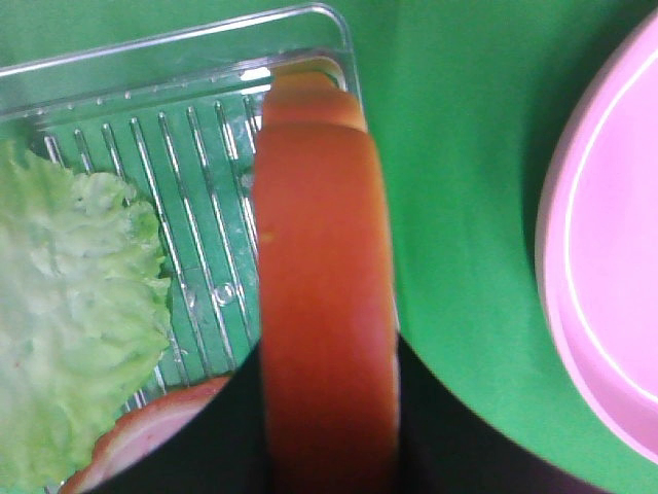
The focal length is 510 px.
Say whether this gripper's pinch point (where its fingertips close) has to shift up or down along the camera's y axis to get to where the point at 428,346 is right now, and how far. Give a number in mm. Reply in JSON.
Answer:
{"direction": "down", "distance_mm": 21}

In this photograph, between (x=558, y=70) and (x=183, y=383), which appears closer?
(x=558, y=70)

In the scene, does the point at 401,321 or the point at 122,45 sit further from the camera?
the point at 401,321

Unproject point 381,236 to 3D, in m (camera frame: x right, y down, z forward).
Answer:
(0.007, 0.002, 0.067)

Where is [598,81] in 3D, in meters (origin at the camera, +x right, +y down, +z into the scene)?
(0.086, -0.045, 0.163)

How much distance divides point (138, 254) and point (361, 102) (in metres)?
0.107

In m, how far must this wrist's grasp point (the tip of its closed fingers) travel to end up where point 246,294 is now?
0.099

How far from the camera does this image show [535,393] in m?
0.228

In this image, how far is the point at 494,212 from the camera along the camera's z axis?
204 mm

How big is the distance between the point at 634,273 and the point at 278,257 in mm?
181

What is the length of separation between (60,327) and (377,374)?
0.530ft

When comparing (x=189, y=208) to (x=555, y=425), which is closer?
(x=189, y=208)

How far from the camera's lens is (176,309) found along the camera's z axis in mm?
216

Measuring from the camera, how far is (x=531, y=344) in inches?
8.71

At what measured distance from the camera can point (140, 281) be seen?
20.8 centimetres

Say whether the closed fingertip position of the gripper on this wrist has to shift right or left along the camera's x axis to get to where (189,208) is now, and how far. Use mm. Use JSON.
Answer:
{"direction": "left", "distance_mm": 55}

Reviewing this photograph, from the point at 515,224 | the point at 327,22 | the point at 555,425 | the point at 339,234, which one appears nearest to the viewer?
the point at 339,234

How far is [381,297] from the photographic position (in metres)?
0.065

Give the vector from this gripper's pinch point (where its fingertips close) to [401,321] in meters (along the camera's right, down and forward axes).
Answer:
(0.032, 0.010, 0.097)

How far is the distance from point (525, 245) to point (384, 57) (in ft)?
0.311

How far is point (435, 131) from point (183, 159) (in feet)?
0.322

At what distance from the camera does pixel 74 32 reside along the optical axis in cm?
18.6

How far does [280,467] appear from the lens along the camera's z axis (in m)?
0.067

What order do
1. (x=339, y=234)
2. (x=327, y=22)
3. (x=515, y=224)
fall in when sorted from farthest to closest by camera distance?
(x=515, y=224) > (x=327, y=22) > (x=339, y=234)

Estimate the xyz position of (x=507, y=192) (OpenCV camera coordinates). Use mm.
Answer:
(72, -13, 202)

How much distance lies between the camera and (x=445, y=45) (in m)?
0.187

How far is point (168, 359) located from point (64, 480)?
0.057 m
